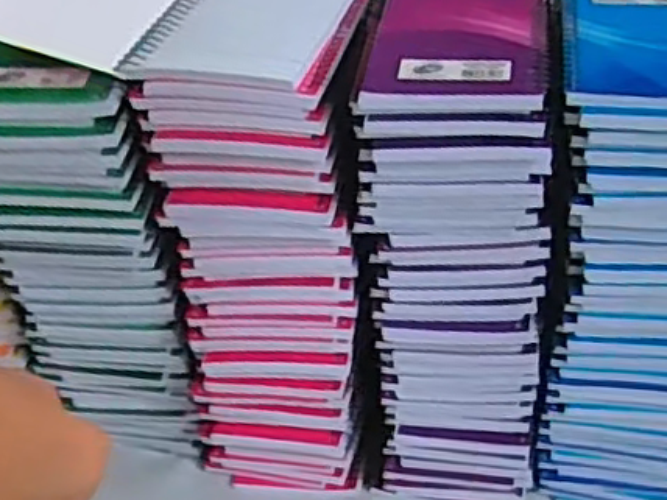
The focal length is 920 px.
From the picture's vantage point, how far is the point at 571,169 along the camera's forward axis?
1.385 feet

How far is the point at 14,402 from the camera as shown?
251 millimetres

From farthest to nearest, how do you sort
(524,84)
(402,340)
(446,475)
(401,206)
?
(446,475) > (402,340) > (401,206) > (524,84)

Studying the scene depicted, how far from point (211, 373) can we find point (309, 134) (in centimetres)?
17.1

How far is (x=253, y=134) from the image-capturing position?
447 mm

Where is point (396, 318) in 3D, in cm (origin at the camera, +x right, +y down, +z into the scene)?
(3.4, 3.7, 48.8)

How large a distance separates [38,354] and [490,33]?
12.92 inches

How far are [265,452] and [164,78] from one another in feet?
0.830

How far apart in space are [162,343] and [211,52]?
0.182 meters

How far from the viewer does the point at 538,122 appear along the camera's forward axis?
0.403 metres

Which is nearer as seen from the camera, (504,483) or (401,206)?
(401,206)

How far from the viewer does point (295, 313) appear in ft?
1.674

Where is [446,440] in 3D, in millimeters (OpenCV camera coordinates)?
(69, 116, 550)

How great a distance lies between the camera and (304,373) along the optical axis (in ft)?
1.747

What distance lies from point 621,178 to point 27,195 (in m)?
0.289

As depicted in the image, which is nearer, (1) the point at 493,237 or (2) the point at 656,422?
(1) the point at 493,237

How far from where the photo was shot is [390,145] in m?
0.424

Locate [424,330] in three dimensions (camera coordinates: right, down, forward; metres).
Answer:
(0.050, 0.044, 0.497)

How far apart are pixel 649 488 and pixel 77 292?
357 mm

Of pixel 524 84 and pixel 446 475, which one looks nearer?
pixel 524 84

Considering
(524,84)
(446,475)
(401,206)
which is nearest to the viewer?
(524,84)

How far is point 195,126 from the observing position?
44.9cm

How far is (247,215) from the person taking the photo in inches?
18.48
